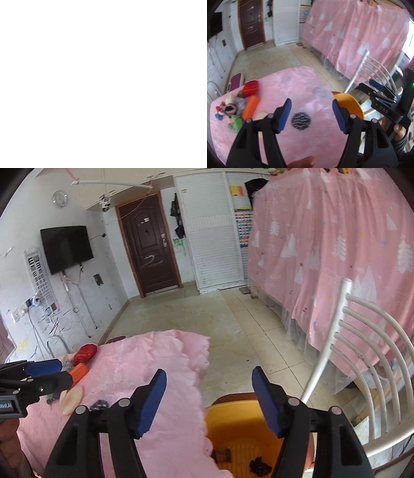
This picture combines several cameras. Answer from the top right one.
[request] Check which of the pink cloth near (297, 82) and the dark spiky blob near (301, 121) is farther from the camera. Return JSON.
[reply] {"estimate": "pink cloth"}
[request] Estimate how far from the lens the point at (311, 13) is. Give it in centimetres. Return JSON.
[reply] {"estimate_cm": 133.2}
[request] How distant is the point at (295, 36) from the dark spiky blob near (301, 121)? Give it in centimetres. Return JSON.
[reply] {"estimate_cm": 261.3}
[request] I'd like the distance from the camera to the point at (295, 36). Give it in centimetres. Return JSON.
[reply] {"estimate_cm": 223.7}
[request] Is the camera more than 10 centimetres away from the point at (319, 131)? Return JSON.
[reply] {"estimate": true}
